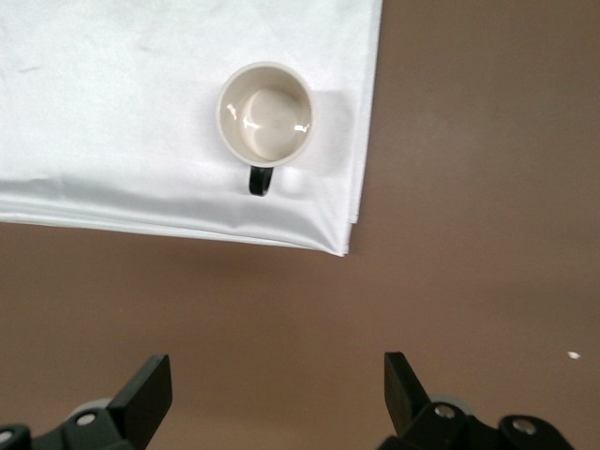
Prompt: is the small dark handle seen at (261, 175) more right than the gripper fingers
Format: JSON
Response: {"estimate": false}

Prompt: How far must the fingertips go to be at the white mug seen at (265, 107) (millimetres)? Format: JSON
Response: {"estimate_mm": 324}

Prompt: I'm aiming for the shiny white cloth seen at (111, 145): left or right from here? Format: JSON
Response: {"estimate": "left"}

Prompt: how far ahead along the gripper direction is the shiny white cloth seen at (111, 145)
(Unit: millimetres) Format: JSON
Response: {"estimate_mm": 285}

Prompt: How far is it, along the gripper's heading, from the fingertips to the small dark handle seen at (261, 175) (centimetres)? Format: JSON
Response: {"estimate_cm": 21.5}

